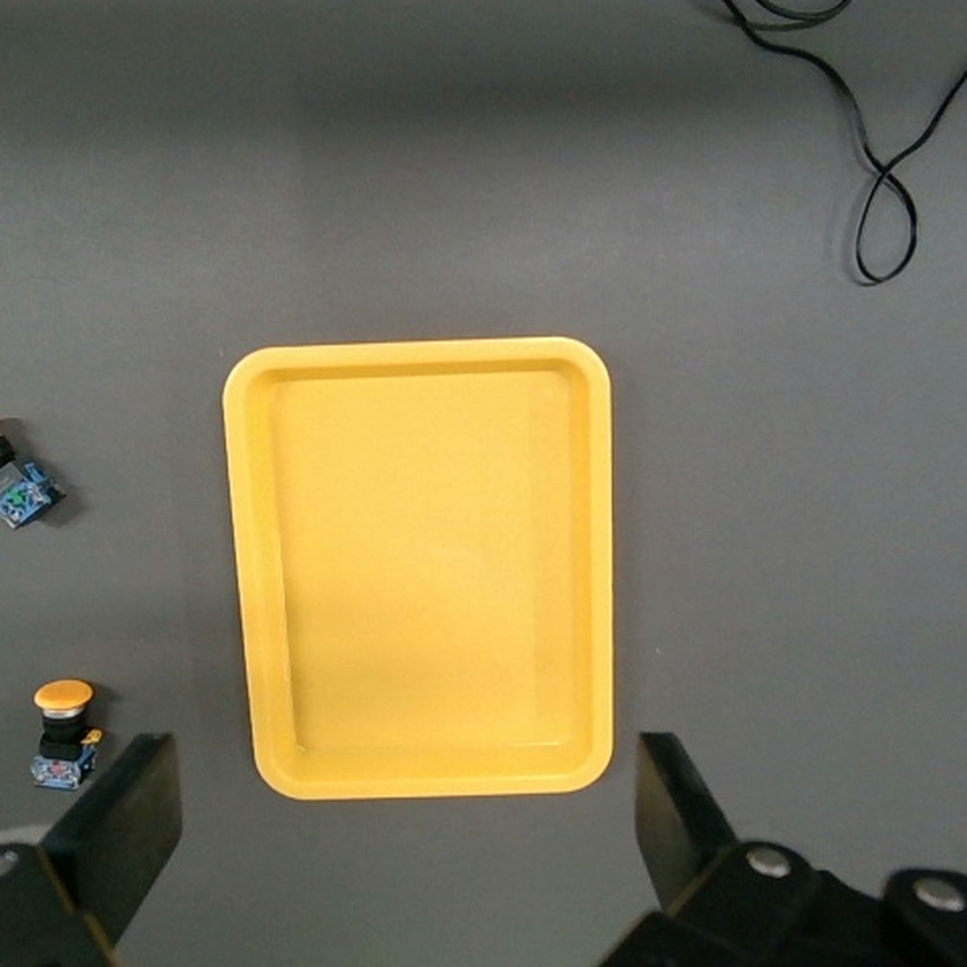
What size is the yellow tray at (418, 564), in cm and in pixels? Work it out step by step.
Real size ≈ 33.4 cm
Edge pixels: (415, 341), (430, 795)
Size in the image = √((430 − 415)² + (795 − 341)²) = 454 px
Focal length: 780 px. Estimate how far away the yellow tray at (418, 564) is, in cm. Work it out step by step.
Distance from the camera = focal length × real size / size in the image = 780 × 33.4 / 454 = 57.4 cm
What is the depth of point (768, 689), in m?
0.594
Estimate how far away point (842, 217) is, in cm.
53.8
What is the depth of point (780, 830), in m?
0.613
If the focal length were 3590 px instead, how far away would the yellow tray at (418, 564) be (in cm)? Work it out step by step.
Distance from the camera = focal length × real size / size in the image = 3590 × 33.4 / 454 = 264.1 cm
